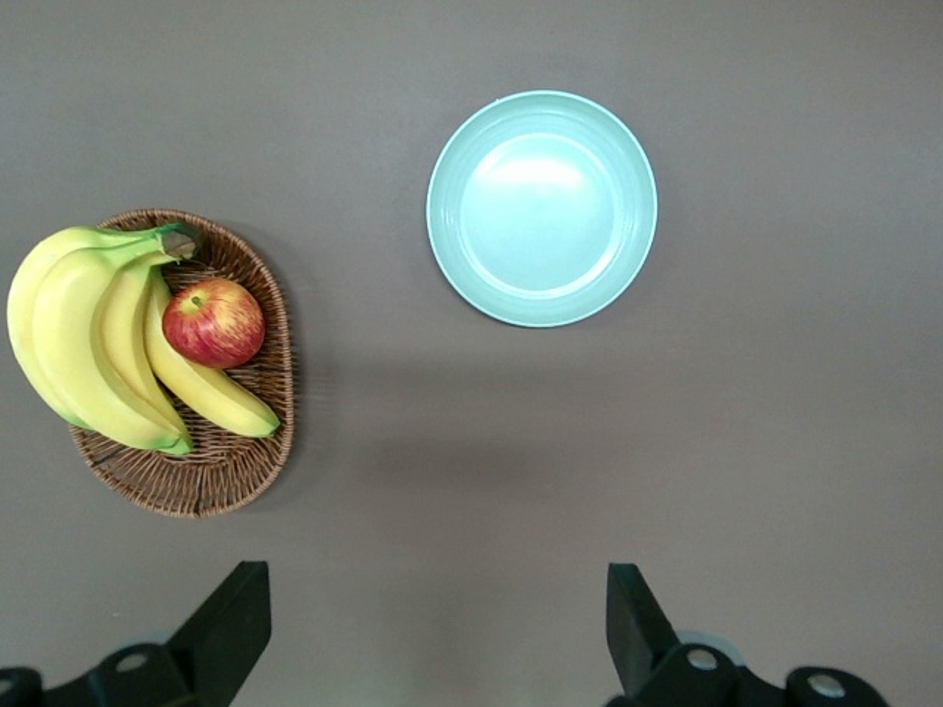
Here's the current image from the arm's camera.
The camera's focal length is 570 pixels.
Could you say which is larger in real life, the plate at column 541, row 205 or the red-yellow apple?
Answer: plate
Which horizontal direction must the red-yellow apple itself travel to be centred in the picture?
Answer: right
Which direction, right or left, gets the plate at column 541, row 205 over to the brown wicker basket at column 227, row 470?
Answer: left
Starting at the plate at column 541, row 205 in the picture, would you move down or up to reach the brown wicker basket at column 227, row 470?
Answer: down
Should the brown wicker basket at column 227, row 470 go down or up in the frame in order to reach the red-yellow apple?
Answer: up
